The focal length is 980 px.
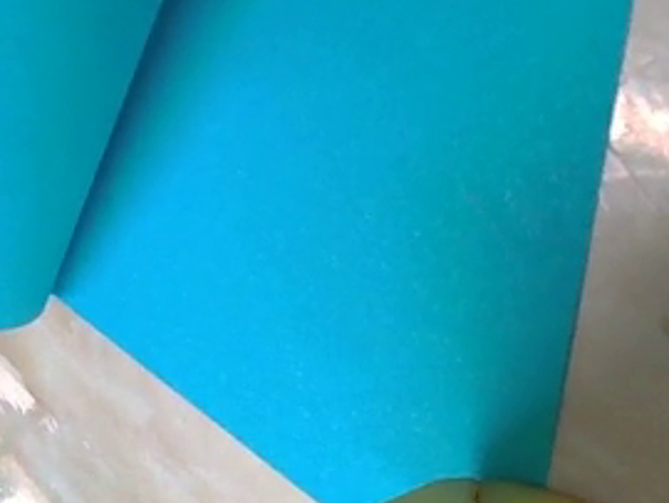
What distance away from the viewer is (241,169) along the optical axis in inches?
3.93

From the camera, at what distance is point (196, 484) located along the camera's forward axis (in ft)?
0.461

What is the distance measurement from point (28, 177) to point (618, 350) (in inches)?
2.40

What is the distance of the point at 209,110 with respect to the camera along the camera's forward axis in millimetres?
99

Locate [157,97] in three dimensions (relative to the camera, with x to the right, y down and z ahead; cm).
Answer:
(-1.8, -1.6, 10.4)

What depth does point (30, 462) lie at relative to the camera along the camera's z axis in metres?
0.187

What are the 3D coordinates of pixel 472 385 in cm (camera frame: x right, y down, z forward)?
(1.3, 1.2, 8.8)

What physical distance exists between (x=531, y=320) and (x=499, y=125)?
0.017m

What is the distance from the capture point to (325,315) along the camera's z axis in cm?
10.0

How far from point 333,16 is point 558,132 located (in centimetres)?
2.3

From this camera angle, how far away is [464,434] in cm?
9.2

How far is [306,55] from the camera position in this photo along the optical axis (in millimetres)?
86

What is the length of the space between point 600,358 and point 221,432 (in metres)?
0.065

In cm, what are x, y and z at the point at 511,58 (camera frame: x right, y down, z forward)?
(1.3, -1.4, 7.0)

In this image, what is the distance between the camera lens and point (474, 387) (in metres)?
0.088

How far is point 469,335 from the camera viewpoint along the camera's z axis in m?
0.086

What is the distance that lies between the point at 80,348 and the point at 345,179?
0.246 ft
